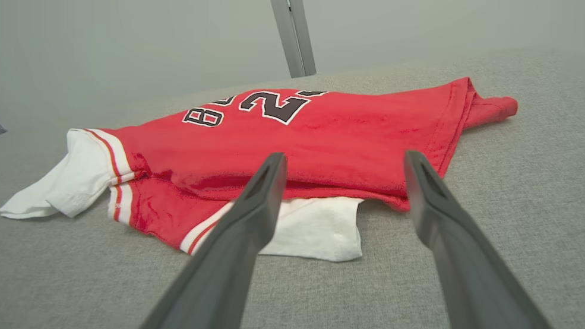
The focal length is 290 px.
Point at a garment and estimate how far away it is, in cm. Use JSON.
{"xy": [184, 159], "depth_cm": 26.2}
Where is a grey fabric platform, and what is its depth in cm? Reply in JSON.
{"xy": [580, 180], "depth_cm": 21.8}
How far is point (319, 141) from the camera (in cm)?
26.0
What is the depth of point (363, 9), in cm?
70.0
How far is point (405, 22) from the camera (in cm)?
71.4
